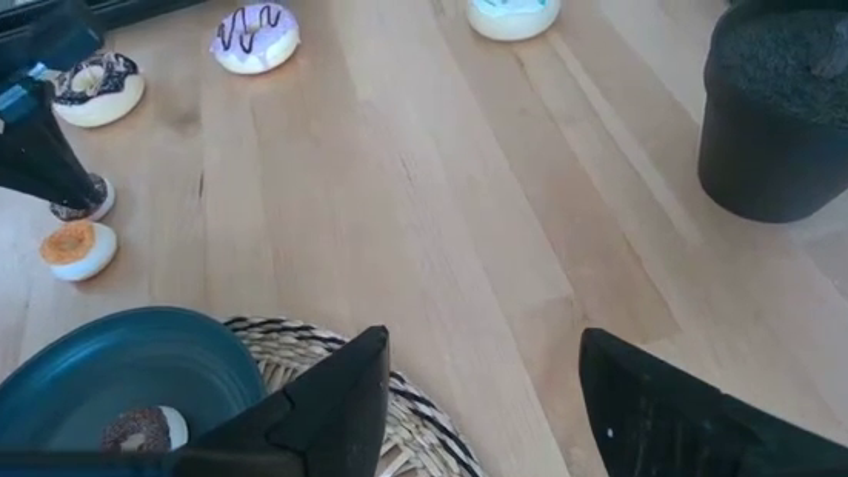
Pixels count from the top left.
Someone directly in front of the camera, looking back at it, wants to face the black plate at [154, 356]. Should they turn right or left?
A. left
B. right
B. right
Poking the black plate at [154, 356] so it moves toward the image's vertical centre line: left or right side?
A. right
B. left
B. left
